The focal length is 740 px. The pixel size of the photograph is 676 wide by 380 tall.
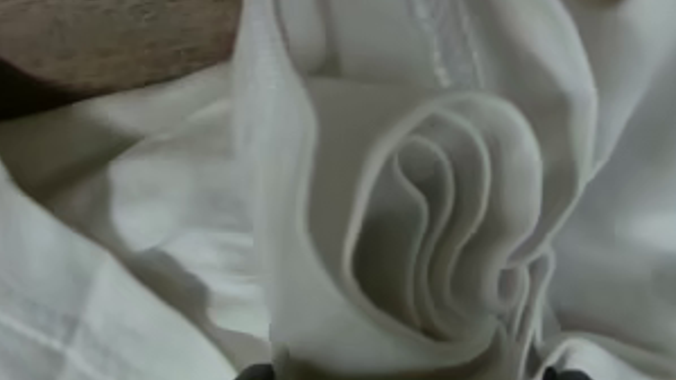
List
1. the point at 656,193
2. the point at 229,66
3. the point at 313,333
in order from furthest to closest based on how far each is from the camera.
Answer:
the point at 229,66, the point at 656,193, the point at 313,333

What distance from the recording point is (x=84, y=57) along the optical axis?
159mm

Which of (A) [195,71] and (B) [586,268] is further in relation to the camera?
(A) [195,71]

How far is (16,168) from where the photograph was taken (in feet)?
0.548

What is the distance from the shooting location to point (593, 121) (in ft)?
0.374

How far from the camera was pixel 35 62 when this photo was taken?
6.41 inches

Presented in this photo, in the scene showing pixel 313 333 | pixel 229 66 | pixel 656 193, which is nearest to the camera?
pixel 313 333

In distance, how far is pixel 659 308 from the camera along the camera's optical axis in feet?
0.424

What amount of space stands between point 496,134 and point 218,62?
0.066 m

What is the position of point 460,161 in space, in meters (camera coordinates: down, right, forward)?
(-0.004, 0.019, 0.113)

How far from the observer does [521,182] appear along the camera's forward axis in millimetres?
114

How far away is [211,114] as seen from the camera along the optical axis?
152 millimetres

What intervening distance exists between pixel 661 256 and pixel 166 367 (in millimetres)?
99

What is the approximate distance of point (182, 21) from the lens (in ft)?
0.492

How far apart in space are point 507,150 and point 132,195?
0.079 m

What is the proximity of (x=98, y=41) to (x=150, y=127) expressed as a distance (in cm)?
2.1

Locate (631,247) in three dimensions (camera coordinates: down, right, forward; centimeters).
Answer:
(1.0, 5.3, 12.7)

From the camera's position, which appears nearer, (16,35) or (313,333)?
(313,333)

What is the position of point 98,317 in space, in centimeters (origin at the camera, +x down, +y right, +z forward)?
(2.6, -4.8, 16.0)

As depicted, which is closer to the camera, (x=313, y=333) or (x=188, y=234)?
(x=313, y=333)

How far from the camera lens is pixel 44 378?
0.533 feet

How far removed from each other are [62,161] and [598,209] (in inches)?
4.38

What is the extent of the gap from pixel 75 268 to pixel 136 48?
0.154ft
